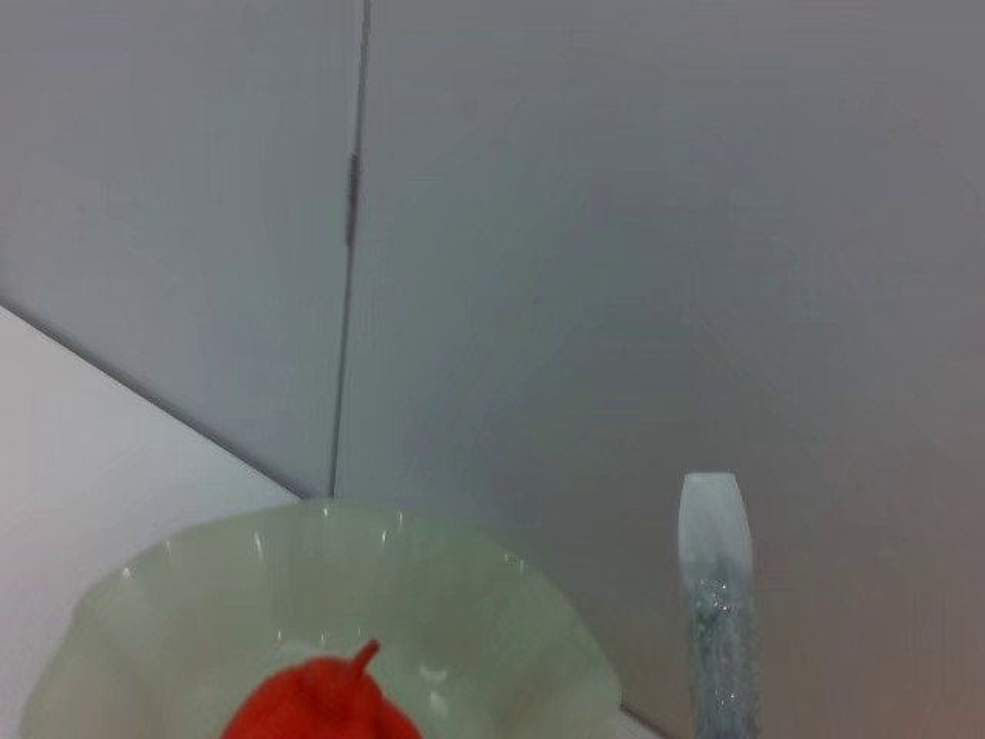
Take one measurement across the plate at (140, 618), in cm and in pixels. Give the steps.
Real size: about 20.8 cm
Edge pixels: (71, 619), (579, 619)
Apparent size = 579 - 71 = 508 px
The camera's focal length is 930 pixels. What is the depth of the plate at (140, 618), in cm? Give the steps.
Distance = focal length * real size / apparent size = 930 * 20.8 / 508 = 38.1 cm
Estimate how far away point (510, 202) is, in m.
0.425
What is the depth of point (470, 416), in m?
0.474
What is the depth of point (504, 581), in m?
0.440
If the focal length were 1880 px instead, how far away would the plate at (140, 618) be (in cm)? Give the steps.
Distance = focal length * real size / apparent size = 1880 * 20.8 / 508 = 77.0 cm
